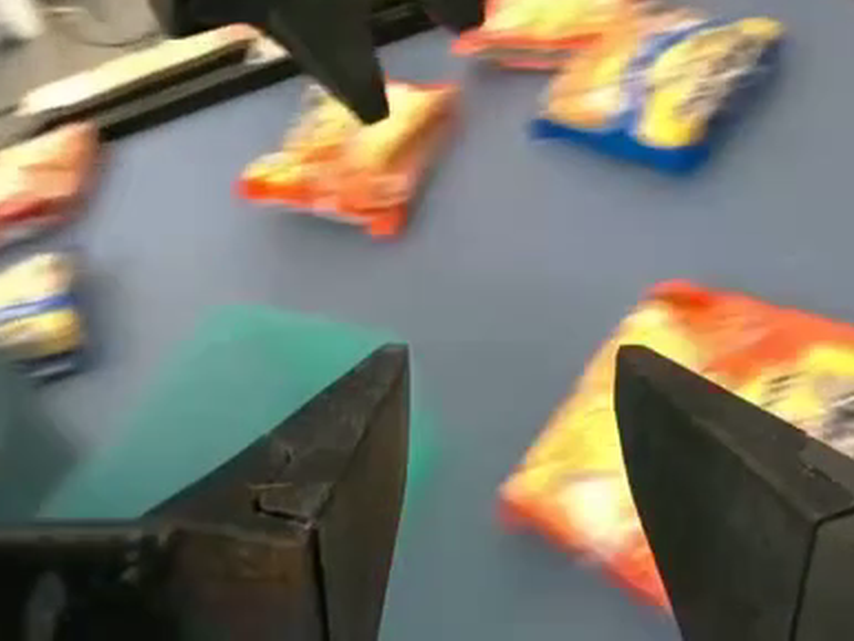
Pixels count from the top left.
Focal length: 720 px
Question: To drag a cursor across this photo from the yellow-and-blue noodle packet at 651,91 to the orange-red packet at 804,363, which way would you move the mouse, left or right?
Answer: right

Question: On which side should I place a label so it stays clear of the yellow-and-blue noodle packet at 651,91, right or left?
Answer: left

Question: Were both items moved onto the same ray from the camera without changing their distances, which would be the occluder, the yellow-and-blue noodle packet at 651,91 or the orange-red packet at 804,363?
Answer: the orange-red packet

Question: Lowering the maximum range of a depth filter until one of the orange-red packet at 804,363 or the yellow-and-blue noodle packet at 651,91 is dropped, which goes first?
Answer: the yellow-and-blue noodle packet

